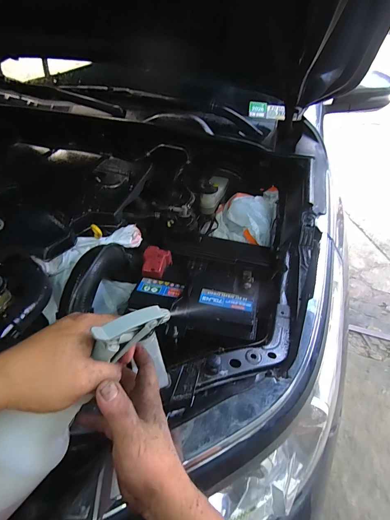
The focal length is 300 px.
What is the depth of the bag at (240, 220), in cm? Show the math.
Edge pixels: (215, 216), (276, 216)
Actual size ≈ 19.5 cm
Size in pixels = 276 − 215 = 61 px
Distance from the camera = focal length × actual size / size in pixels = 300 × 19.5 / 61 = 95.9 cm
